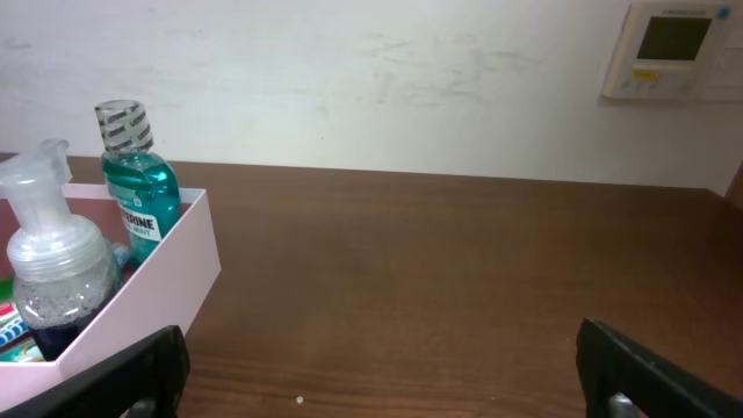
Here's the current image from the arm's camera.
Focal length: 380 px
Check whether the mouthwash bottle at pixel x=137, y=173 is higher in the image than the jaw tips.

yes

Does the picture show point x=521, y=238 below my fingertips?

no

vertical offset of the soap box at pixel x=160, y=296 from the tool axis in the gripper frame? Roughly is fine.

down by 0.10 m

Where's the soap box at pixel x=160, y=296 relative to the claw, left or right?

left

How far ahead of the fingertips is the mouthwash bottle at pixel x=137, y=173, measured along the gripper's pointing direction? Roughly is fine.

0.20 m

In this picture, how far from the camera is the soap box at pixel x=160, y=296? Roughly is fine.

0.27 m

